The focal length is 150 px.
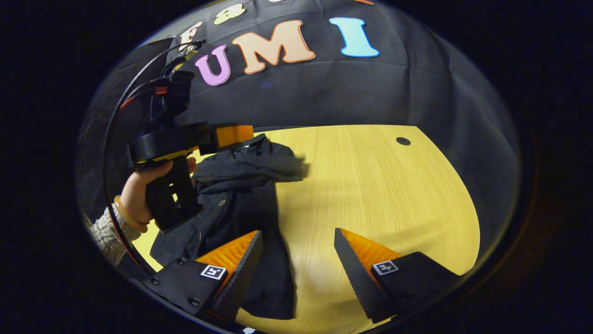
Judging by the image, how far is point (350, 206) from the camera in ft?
0.875

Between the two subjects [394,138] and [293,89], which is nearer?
[394,138]

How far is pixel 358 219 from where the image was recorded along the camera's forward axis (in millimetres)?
243

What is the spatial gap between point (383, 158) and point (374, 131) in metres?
0.190

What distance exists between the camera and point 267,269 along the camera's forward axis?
0.198 metres

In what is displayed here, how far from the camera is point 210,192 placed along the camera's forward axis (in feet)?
1.157

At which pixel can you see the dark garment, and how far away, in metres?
(245,195), 0.343 metres

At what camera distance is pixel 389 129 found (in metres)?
0.488

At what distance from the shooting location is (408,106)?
1.481 feet

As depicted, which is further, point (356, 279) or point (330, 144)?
point (330, 144)

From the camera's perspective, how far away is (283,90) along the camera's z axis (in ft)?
1.965

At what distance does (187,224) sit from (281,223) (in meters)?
0.229

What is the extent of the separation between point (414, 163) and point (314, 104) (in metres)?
0.506

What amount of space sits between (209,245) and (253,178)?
0.641ft

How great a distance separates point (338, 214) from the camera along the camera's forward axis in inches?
10.21

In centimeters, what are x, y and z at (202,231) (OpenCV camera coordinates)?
(-18.9, 11.7, 26.0)

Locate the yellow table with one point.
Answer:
[370,185]

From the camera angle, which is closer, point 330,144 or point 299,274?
point 299,274

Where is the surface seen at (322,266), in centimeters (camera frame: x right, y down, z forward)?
(4.3, 14.4, 19.1)
